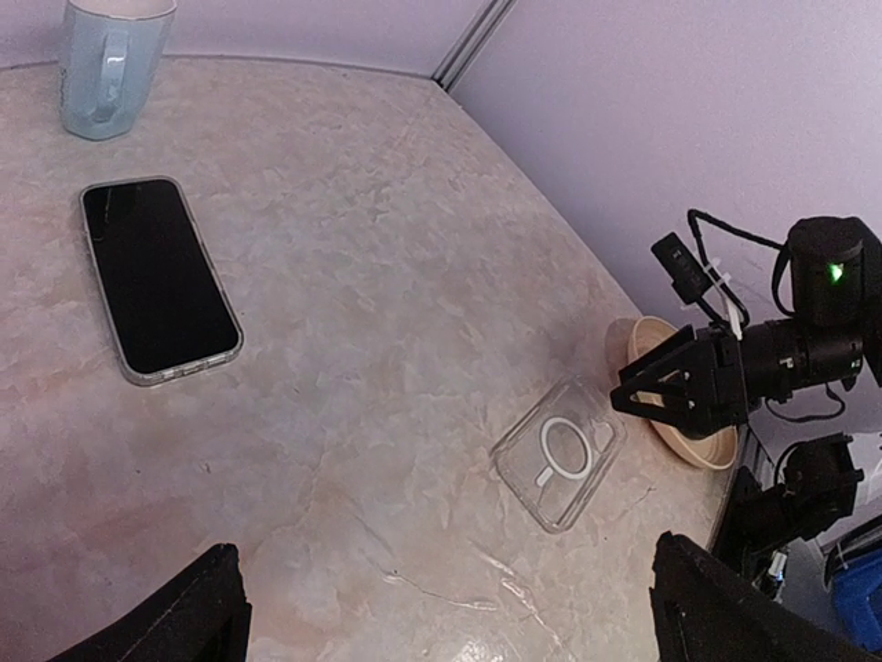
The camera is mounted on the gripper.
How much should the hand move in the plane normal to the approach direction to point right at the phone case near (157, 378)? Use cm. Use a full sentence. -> To line the gripper up with the phone case near (157, 378) in its own frame, it should move 15.2 cm to the left and 3.5 cm down.
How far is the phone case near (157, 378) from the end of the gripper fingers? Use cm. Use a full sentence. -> The phone case near (157, 378) is located 20.4 cm from the end effector's fingertips.
